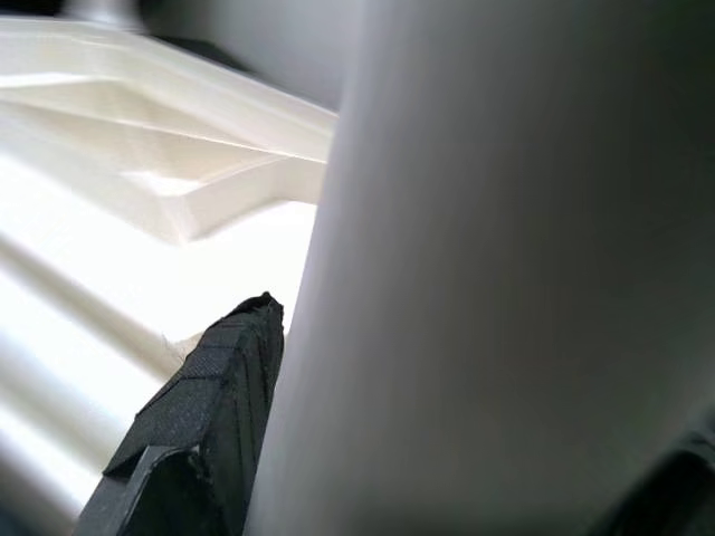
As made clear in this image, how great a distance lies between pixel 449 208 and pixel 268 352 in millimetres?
43

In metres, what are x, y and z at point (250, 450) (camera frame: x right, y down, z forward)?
(-0.016, 0.029, 0.069)

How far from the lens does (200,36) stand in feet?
2.73

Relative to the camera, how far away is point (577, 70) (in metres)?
0.06

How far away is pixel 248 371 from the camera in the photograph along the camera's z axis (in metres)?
0.07

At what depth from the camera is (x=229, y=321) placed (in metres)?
0.09

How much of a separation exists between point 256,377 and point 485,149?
2.01 inches

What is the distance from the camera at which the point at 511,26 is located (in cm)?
6.9

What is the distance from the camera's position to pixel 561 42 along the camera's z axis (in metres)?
0.06

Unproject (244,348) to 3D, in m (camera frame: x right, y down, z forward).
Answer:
(-0.019, 0.014, 0.073)

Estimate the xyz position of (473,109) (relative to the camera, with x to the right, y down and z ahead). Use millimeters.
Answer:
(17, -23, 69)

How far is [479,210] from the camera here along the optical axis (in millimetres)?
62

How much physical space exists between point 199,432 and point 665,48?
3.12 inches

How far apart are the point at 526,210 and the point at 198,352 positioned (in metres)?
0.06

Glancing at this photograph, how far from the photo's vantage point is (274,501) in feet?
0.21

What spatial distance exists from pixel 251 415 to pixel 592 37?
74 millimetres

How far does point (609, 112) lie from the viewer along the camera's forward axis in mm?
60
